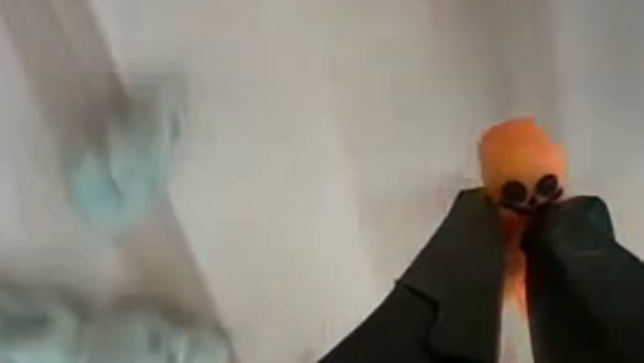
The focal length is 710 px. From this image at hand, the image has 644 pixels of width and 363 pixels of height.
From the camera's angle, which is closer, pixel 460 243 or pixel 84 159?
pixel 460 243

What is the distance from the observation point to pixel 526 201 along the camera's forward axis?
9.8cm

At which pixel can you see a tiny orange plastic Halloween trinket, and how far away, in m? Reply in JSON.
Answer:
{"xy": [522, 161], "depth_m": 0.099}

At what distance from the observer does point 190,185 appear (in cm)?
19.0

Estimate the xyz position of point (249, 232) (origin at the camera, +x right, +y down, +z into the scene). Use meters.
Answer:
(-0.018, 0.013, 0.197)

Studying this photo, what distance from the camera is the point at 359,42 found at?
17.0cm

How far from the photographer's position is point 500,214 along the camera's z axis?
0.097 metres

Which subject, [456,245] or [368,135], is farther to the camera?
[368,135]

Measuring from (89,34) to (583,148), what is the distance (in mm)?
124

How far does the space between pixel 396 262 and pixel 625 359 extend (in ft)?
0.463

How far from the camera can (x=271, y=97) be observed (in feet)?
0.582

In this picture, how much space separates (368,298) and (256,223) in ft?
0.130

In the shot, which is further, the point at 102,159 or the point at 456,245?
the point at 102,159

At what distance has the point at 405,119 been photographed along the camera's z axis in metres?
0.180

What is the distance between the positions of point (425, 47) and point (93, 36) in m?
0.075

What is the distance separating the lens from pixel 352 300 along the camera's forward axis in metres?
0.209

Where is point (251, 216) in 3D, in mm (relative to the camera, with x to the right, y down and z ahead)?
(-17, 9, 195)

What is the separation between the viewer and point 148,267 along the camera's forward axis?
20.2 cm
